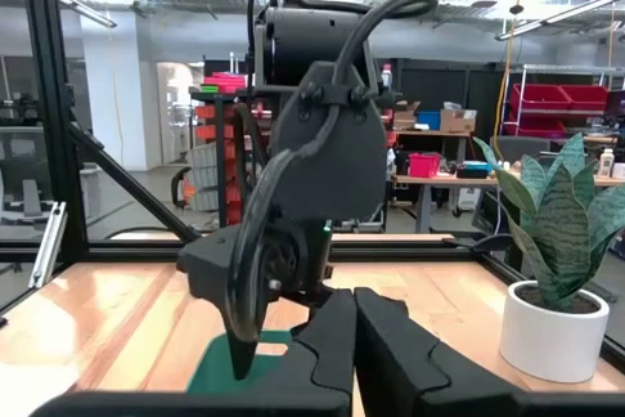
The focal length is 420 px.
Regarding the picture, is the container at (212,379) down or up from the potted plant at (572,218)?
down

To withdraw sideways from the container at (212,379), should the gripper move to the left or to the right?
right

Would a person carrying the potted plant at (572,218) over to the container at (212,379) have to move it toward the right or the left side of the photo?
left

